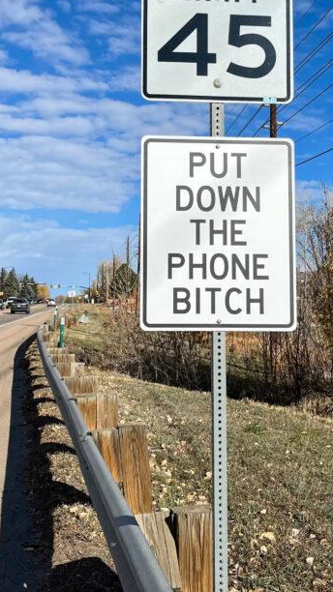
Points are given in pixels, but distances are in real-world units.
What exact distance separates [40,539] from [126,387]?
873 centimetres

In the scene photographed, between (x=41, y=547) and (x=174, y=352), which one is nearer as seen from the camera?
(x=41, y=547)

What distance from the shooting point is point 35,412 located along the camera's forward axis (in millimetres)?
10841

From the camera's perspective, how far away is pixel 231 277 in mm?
2664

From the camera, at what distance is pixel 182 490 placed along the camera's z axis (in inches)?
259

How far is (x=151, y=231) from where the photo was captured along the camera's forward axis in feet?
8.59

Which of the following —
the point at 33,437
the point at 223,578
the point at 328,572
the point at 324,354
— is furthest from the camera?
the point at 324,354

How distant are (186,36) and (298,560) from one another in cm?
364

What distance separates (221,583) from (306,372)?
708 inches

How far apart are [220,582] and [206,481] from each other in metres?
4.49

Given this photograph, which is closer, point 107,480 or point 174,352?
point 107,480

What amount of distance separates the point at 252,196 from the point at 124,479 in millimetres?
2542

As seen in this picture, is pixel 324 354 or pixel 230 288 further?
pixel 324 354

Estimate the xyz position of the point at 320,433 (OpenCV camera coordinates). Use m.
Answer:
(2.07, 1.83, 9.82)

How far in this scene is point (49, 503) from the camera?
603 centimetres

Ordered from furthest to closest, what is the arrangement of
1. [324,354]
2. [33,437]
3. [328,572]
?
1. [324,354]
2. [33,437]
3. [328,572]

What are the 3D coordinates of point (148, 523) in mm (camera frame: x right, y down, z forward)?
(-78, 991, 3252)

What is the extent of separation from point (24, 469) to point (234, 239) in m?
5.45

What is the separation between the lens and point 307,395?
19.0m

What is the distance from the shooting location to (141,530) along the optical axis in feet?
10.5

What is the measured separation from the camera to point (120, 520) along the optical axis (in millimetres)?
3377

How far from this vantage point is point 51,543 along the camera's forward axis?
16.8 ft

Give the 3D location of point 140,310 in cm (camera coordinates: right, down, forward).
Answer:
(-9, 5, 264)
